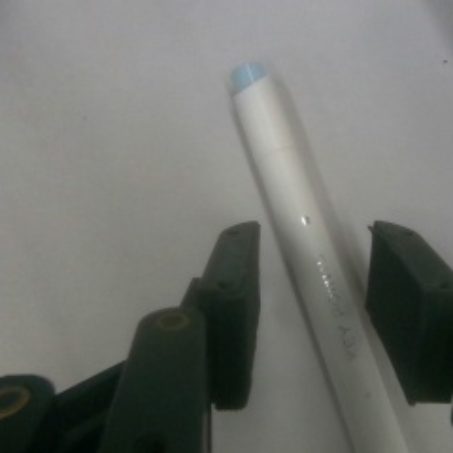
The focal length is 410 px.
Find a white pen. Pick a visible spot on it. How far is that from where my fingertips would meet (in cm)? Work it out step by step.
Where the fingertips would meet: pixel (310, 258), depth ~ 11.2 cm
White pen: pixel (304, 240), depth ~ 11.0 cm
Forward = object depth - fingertip depth = 11.0 - 11.2 = -0.2 cm
Right of the fingertips ~ -0.2 cm
Down from the fingertips ~ -0.5 cm
Total distance = sqrt(forward**2 + right**2 + down**2) = sqrt((-0.2)**2 + (-0.2)**2 + (-0.5)**2) = 0.6 cm
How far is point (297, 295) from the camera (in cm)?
11.9
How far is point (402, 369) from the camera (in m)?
0.08
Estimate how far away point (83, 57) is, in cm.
12.8
